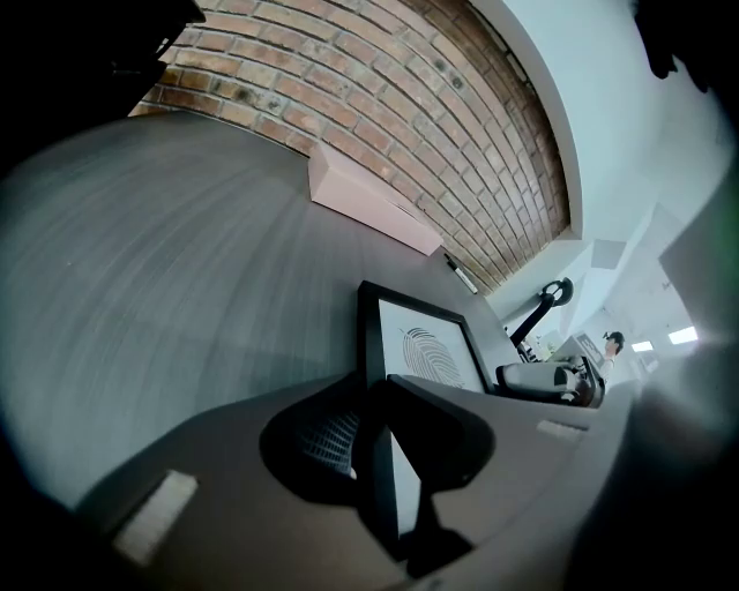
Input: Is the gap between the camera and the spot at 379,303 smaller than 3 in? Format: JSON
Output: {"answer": false}
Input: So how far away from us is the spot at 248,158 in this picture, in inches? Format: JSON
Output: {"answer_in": 8.2}
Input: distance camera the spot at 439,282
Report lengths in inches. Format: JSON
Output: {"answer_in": 14.1}
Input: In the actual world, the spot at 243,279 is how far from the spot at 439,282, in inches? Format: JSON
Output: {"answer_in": 13.5}
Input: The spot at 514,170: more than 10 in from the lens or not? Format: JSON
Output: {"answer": true}
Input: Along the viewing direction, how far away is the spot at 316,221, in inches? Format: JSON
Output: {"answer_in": 8.2}
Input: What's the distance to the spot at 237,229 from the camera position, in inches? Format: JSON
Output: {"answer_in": 4.8}
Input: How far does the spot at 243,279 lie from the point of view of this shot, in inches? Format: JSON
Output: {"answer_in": 4.0}
